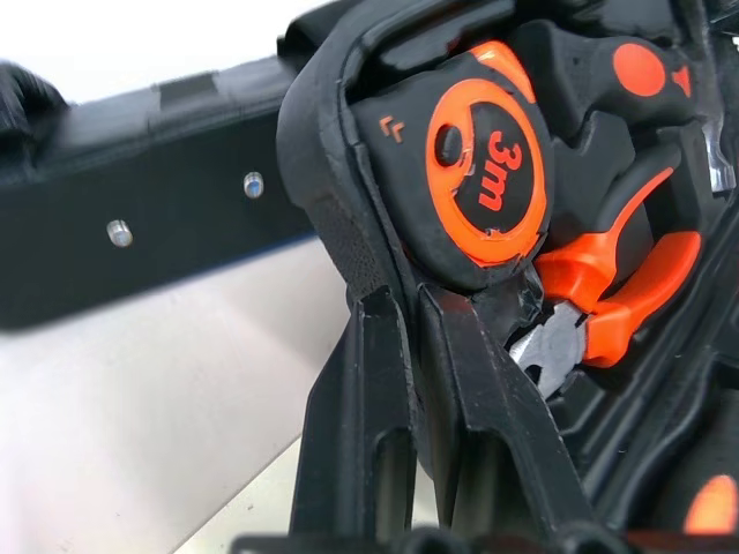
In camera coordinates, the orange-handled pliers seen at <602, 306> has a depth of 13.6 cm.
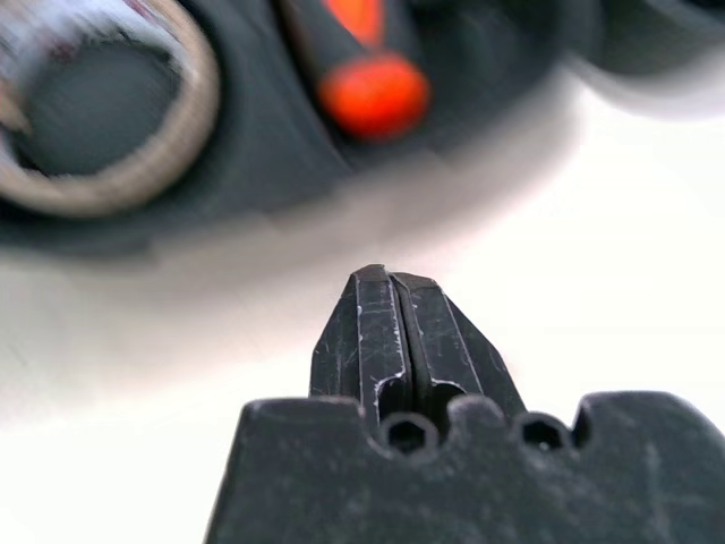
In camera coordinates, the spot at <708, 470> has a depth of 4.6 cm.
